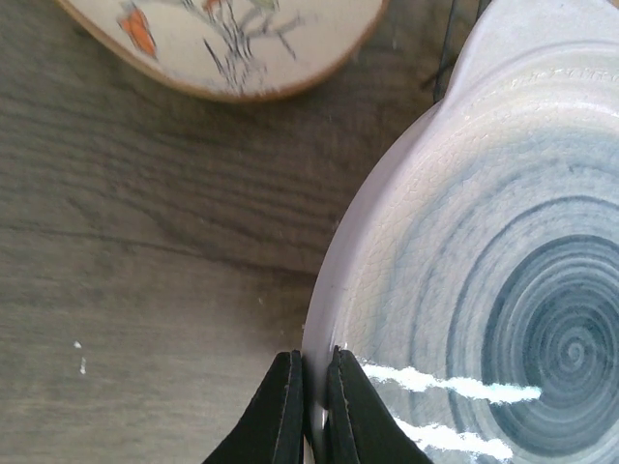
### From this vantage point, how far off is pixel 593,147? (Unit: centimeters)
11.9cm from the camera.

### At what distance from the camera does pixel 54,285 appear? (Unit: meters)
Close to 0.173m.

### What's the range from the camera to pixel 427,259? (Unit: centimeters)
Close to 10.3cm.

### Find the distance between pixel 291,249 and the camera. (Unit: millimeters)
About 217mm from the camera.

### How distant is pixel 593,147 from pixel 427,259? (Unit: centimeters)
Estimated: 6.9cm.

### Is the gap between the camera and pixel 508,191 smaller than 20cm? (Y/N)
Y

